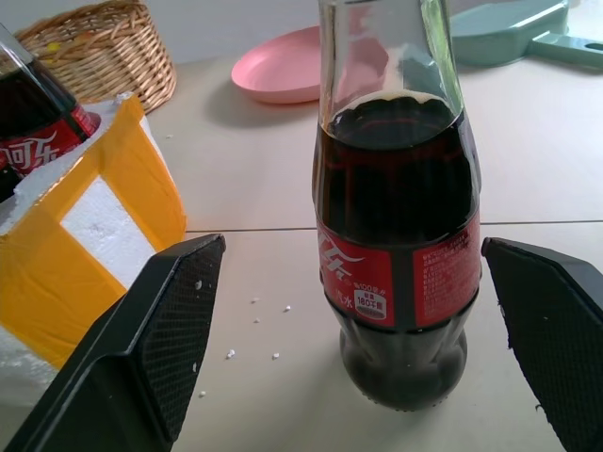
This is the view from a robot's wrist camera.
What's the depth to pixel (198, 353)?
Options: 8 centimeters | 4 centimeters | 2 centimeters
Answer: 8 centimeters
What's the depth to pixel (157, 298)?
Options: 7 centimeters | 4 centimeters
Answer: 7 centimeters
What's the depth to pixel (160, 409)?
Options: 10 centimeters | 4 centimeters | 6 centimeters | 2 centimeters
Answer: 6 centimeters
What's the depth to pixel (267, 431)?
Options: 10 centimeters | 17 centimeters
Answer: 17 centimeters
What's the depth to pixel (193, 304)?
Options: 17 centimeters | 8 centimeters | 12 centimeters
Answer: 8 centimeters
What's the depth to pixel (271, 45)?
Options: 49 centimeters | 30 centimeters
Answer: 49 centimeters
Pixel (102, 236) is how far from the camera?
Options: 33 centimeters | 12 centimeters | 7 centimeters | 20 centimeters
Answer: 20 centimeters
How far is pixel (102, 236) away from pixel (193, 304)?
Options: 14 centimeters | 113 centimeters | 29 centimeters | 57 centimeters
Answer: 14 centimeters
